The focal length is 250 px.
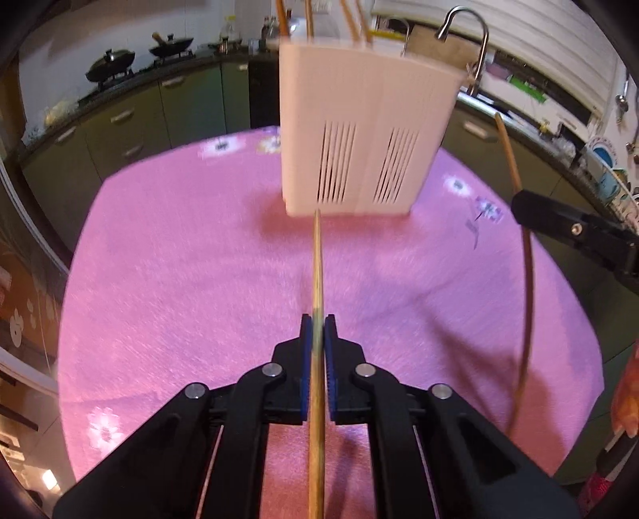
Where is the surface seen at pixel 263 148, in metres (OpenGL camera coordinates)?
(-0.076, 0.165, -0.322)

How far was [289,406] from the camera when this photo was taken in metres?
0.068

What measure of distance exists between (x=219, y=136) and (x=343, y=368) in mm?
1709

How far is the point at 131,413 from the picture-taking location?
109 mm

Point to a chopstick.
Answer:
(317, 272)

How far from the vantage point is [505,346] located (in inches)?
6.34

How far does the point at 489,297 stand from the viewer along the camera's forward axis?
192mm

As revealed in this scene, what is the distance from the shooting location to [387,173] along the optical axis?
0.199m

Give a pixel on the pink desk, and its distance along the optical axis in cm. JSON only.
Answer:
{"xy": [179, 260], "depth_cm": 19.3}

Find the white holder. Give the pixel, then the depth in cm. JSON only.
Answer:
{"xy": [359, 132], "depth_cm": 16.5}

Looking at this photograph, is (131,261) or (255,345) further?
(131,261)

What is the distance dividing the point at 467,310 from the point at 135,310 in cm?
28.0

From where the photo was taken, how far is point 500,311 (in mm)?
183

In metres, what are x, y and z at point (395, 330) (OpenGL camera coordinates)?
(0.058, -0.050, -0.170)

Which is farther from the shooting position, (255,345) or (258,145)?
(258,145)

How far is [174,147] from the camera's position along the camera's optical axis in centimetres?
117.8

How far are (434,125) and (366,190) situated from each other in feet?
0.288

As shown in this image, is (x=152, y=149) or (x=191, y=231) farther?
(x=152, y=149)

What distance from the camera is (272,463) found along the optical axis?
10.8 cm

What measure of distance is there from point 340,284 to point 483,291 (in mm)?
142
